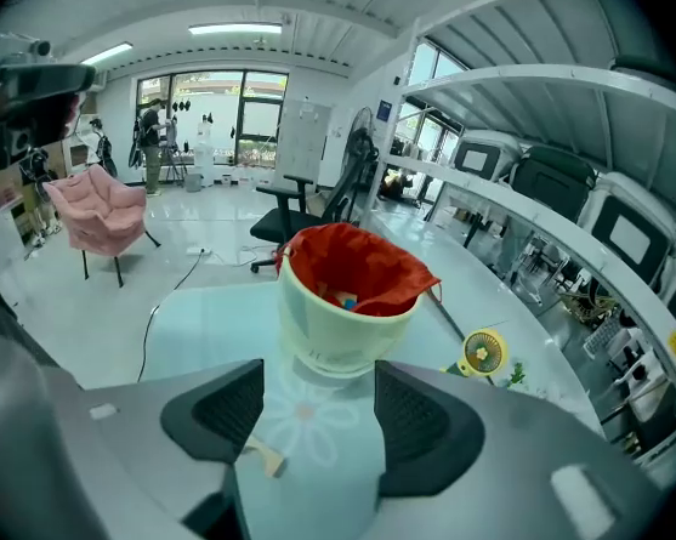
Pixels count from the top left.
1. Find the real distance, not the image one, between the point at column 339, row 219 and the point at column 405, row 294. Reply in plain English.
About 1.03 m.
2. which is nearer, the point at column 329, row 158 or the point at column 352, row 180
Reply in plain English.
The point at column 352, row 180 is closer.
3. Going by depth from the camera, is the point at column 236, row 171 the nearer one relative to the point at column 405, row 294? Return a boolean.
false
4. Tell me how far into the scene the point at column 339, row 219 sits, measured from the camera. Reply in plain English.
1.17 m or so.
